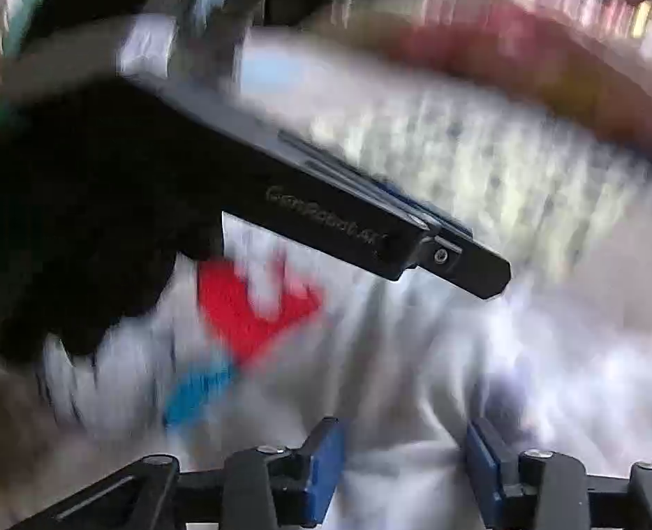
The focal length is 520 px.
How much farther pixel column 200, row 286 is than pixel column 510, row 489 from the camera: 6.5 inches.
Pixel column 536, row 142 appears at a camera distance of 22.2 inches.
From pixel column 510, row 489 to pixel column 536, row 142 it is 21.8 inches.
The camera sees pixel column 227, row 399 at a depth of 7.7 inches.
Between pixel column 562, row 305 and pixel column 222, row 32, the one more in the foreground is pixel column 562, row 305.
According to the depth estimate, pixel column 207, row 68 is 24.2 inches from the camera.
